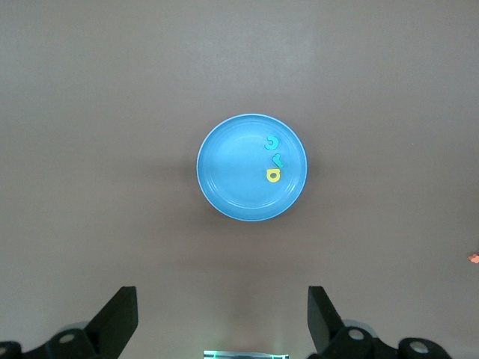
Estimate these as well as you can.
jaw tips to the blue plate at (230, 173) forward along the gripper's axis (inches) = 15.1
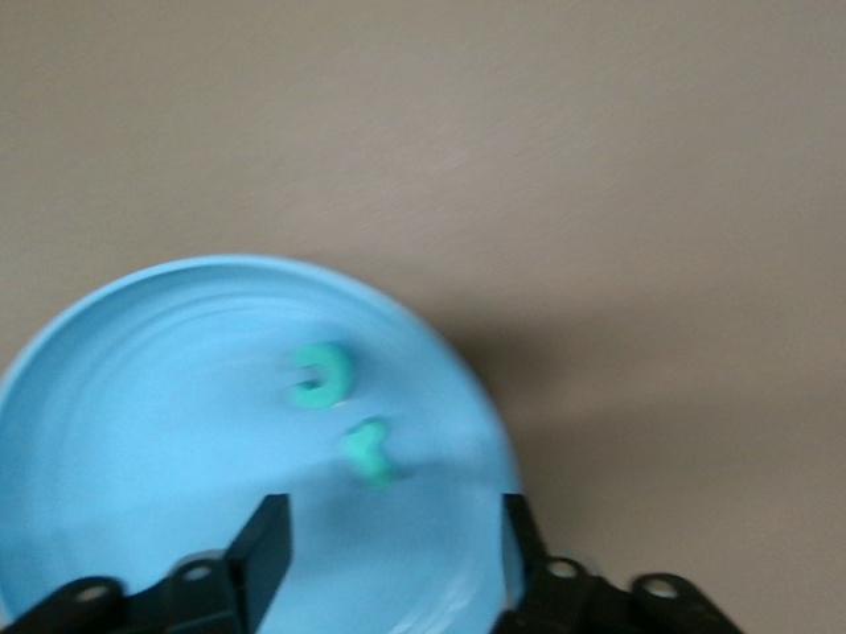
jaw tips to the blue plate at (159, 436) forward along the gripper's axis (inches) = 1.6
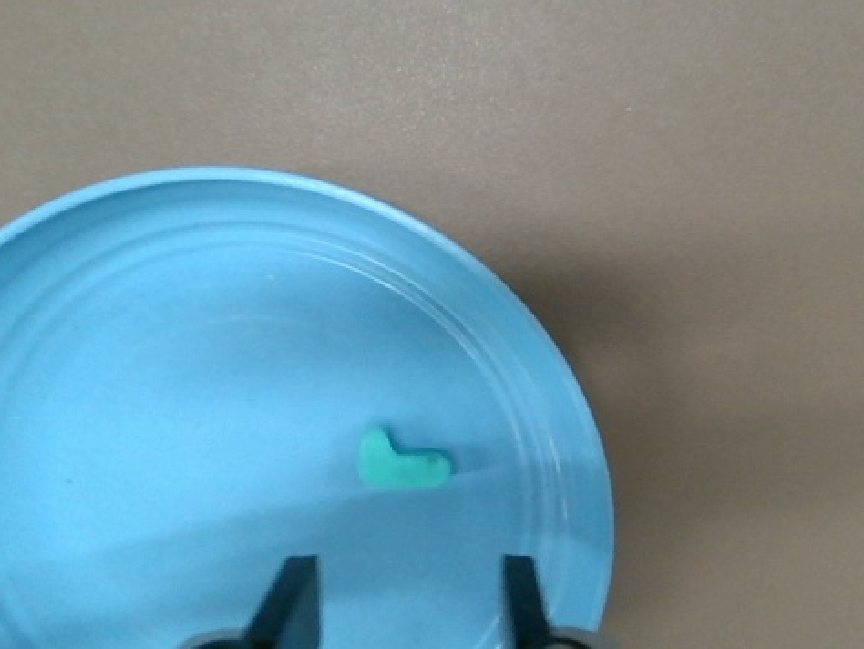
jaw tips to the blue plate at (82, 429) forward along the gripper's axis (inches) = 1.5
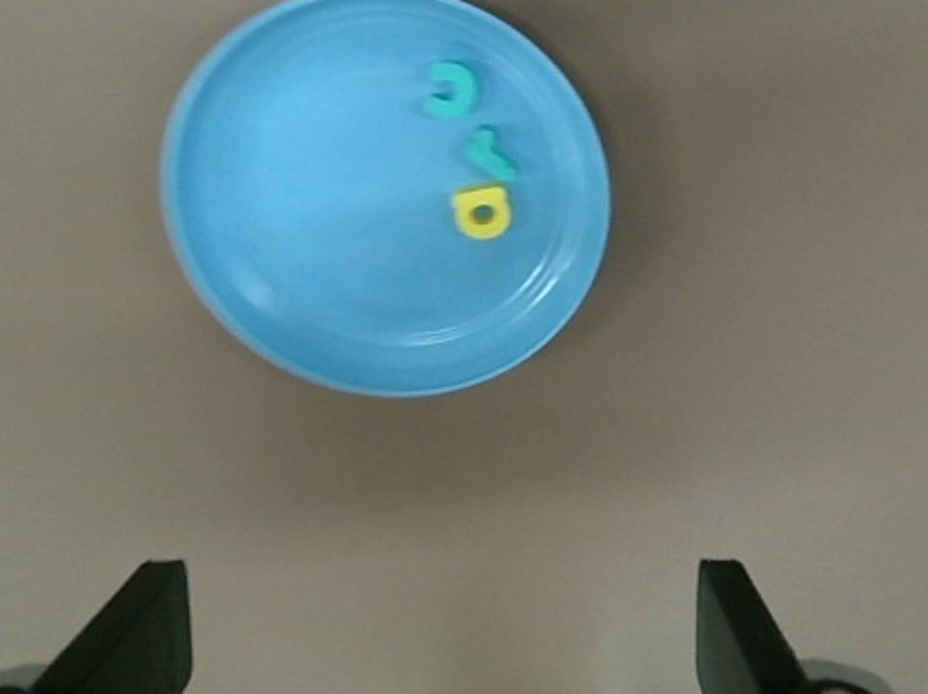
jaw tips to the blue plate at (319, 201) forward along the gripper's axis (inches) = 9.8
